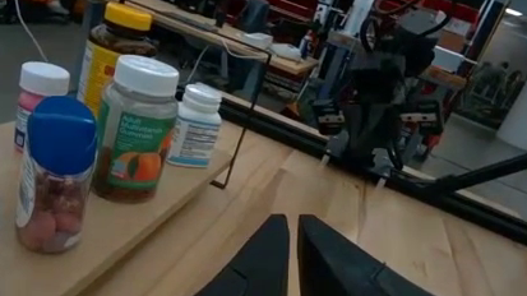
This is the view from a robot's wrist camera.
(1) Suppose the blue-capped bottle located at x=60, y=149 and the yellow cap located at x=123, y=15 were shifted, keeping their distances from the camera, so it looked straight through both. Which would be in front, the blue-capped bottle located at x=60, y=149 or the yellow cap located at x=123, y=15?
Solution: The blue-capped bottle
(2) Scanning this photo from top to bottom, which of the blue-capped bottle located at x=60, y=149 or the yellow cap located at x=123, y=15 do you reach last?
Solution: The blue-capped bottle
